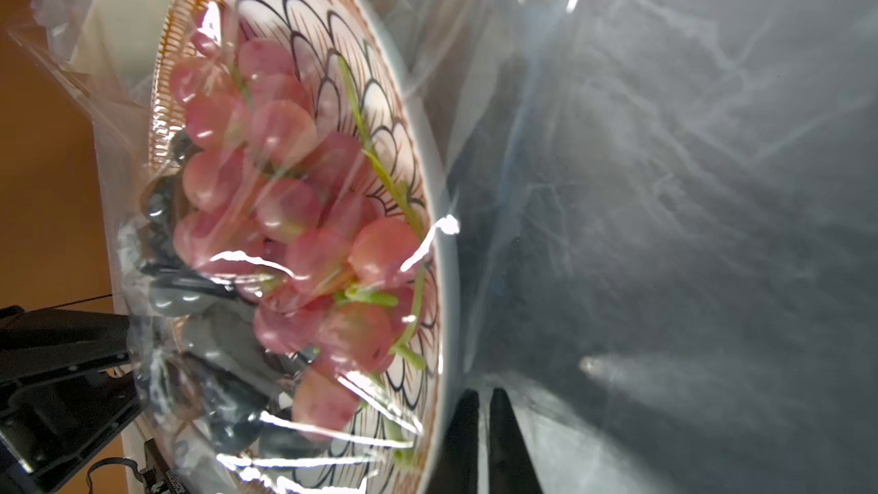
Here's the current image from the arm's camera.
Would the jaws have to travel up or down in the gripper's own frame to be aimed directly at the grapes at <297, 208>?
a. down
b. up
b. up
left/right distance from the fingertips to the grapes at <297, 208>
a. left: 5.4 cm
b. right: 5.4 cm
a. left: 5.4 cm
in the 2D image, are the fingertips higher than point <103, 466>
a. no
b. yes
b. yes
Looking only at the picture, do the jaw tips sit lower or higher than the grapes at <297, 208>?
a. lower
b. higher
a. lower
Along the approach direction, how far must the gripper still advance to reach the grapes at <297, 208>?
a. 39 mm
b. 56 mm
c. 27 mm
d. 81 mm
c. 27 mm
